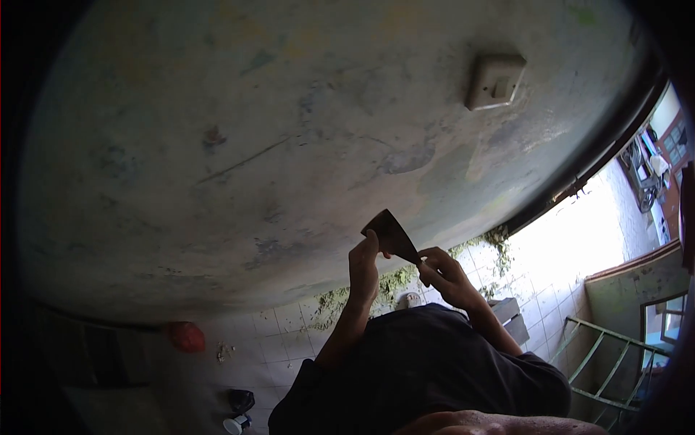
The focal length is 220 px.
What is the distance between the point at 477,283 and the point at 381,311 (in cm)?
72.0

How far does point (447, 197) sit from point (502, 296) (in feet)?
4.353

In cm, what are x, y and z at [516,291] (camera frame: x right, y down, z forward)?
(121.0, 55.3, 129.6)

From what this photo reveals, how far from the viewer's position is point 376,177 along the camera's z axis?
0.333 meters

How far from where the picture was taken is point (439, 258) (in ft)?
1.238

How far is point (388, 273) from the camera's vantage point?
1503 mm

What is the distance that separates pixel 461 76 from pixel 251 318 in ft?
6.219

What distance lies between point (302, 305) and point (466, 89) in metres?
1.593

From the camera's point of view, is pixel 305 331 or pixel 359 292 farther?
pixel 305 331

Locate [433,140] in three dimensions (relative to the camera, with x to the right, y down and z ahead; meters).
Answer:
(0.107, -0.108, 0.285)

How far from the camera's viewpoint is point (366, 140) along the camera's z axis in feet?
0.818

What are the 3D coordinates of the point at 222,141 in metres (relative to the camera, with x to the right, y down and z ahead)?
(-0.126, -0.072, 0.173)

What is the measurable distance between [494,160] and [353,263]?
360 millimetres

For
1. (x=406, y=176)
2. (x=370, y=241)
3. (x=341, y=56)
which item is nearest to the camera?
(x=341, y=56)

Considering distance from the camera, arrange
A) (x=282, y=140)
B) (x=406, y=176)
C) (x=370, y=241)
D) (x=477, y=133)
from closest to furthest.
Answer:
(x=282, y=140)
(x=477, y=133)
(x=406, y=176)
(x=370, y=241)

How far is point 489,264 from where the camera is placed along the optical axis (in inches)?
55.27

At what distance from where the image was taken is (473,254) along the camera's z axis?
4.762ft

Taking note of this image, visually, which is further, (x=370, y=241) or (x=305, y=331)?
(x=305, y=331)

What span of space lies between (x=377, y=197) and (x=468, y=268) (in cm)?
135.1

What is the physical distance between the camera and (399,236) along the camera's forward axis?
0.380 m

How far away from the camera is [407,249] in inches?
15.36

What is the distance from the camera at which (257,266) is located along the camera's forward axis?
554 mm
